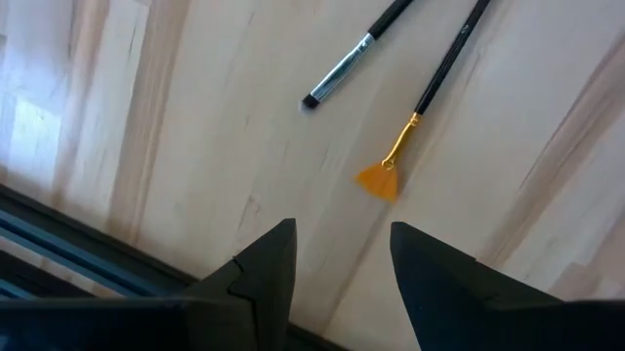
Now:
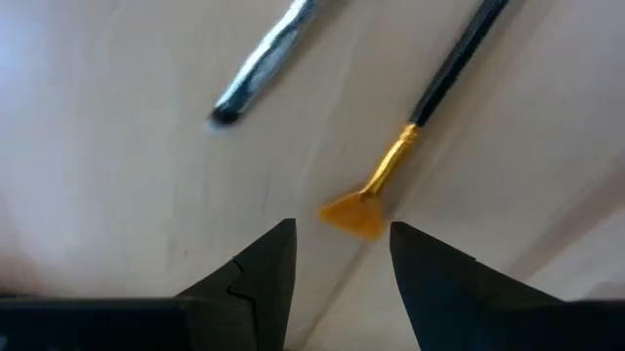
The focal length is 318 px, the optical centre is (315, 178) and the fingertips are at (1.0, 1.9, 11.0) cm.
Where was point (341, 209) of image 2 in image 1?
[370, 174]
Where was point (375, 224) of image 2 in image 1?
[394, 189]
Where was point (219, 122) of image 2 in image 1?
[306, 106]
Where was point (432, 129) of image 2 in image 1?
[428, 117]
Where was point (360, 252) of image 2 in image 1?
[384, 212]
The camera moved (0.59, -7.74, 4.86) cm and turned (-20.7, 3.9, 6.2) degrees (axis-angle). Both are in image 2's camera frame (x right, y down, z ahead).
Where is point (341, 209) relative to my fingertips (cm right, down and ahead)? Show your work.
Match in image 1: (370, 174)
Lens distortion: small
With the camera's turn undone = (370, 174) rotated by (20.7, -3.9, -6.2) degrees = (344, 49)
Shift in y = 49 - 209 = -160 px
Pixels from centre = 49 - 178 = -129 px
Depth = (focal length * move down - pixels from centre * move ahead) / shift = (318 * (-7.74) - (-129) * 4.86) / (-160) = (-2461.32 - (-626.94)) / (-160) = -1834.38 / (-160) = 11.5 cm
Right of the camera = (x - centre x) * depth / focal length = (341 - 315) * 11.5 / 318 = 0.9 cm
Down from the camera = (y - centre y) * depth / focal length = (209 - 178) * 11.5 / 318 = 1.1 cm
From the fingertips = (right, down, depth) - fingertips = (0.9, 1.1, 11.5) - (1.0, 1.9, 11.0) = (-0.1, -0.8, 0.5) cm
Between the fingers? maybe
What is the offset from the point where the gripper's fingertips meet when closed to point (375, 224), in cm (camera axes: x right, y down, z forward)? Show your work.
Match in image 1: (394, 189)
Lens distortion: small
With the camera's turn undone = (394, 189) rotated by (20.7, -3.9, -6.2) degrees = (369, 63)
Shift in y = 63 - 224 = -161 px
Pixels from centre = 63 - 178 = -115 px
Depth = (focal length * move down - pixels from centre * move ahead) / shift = (318 * (-7.74) - (-115) * 4.86) / (-161) = (-2461.32 - (-558.9)) / (-161) = -1902.42 / (-161) = 11.8 cm
Right of the camera = (x - centre x) * depth / focal length = (375 - 315) * 11.8 / 318 = 2.2 cm
Down from the camera = (y - centre y) * depth / focal length = (224 - 178) * 11.8 / 318 = 1.7 cm
From the fingertips = (right, down, depth) - fingertips = (2.2, 1.7, 11.8) - (1.0, 1.9, 11.0) = (1.2, -0.2, 0.8) cm
Between the fingers? maybe
